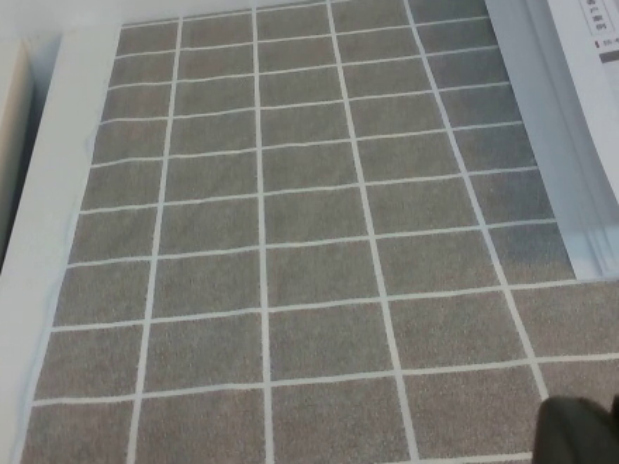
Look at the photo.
How far is it from the spot at pixel (x=293, y=239) over to the spot at pixel (x=441, y=221), in centimeters?
=> 7.0
Measured from the camera, is the spot at pixel (x=267, y=443) farther than the spot at pixel (x=162, y=124)? Reply YES or NO.
=> NO.
Give the depth of the spot at pixel (x=293, y=239) relative to the camera. [centimeters]
=> 39.9
How much farther than the spot at pixel (x=246, y=398) is the spot at pixel (x=505, y=71) from the camera, in centimeters?
=> 18.0
